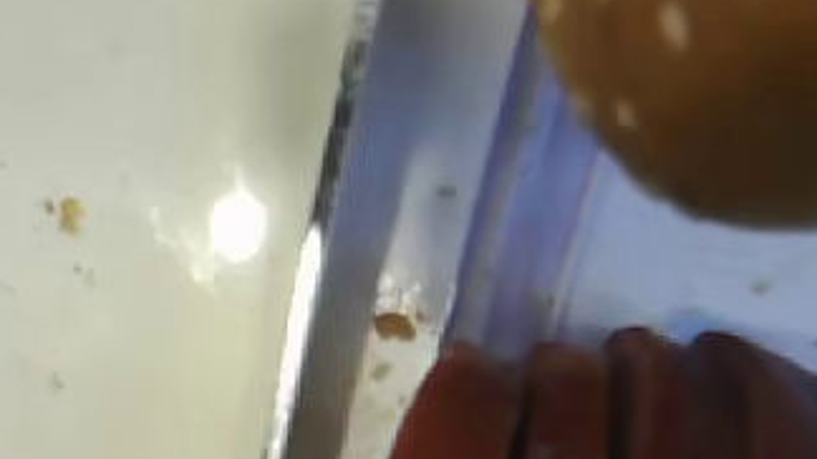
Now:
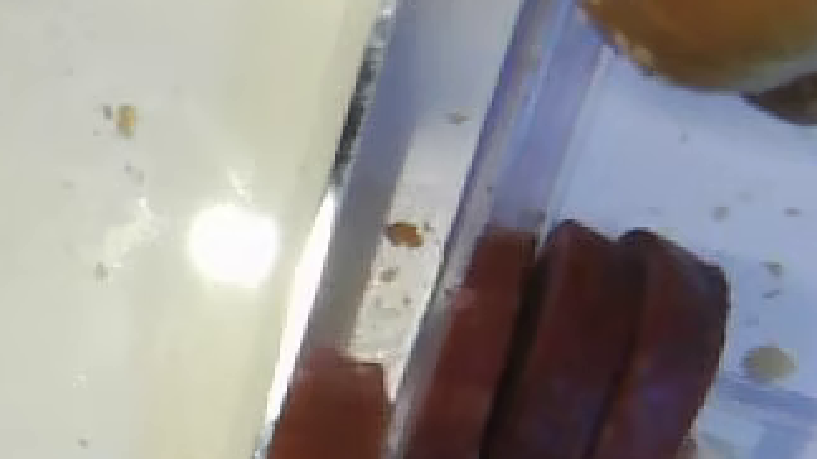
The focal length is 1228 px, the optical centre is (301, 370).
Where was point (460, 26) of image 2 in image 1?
[442, 91]
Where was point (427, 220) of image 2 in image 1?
[419, 309]
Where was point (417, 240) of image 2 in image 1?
[409, 332]
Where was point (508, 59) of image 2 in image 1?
[500, 126]
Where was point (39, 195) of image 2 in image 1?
out of view
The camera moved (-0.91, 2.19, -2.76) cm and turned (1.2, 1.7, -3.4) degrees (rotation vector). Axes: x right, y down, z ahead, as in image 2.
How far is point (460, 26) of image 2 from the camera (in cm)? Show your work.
Same point in image 1: (442, 91)
Lens distortion: small
With the camera's turn undone = (442, 91) rotated by (-1.2, -1.7, 3.4) degrees = (420, 126)
Disparity in y = 126 - 26 = 100 px
Pixels from centre = 126 - 370 = -244 px
Depth = (focal length * move down - pixels from centre * move ahead) / disparity = (1228 * 2.19 - (-244) * (-2.76)) / 100 = (2689.32 - 673.44) / 100 = 2015.88 / 100 = 20.2 cm
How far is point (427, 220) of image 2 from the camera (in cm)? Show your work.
Same point in image 1: (419, 309)
Lens distortion: small
With the camera's turn undone = (419, 309) rotated by (-1.2, -1.7, 3.4) degrees = (385, 341)
Disparity in y = 341 - 220 = 121 px
Pixels from centre = 341 - 370 = -29 px
Depth = (focal length * move down - pixels from centre * move ahead) / disparity = (1228 * 2.19 - (-29) * (-2.76)) / 121 = (2689.32 - 80.04) / 121 = 2609.28 / 121 = 21.6 cm
